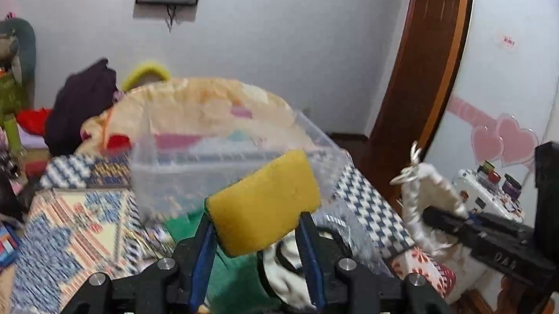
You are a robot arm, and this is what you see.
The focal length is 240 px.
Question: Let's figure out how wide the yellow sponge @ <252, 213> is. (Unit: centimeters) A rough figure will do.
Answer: Around 3 centimeters.

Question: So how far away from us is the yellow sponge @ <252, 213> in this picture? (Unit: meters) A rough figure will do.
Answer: Around 0.11 meters.

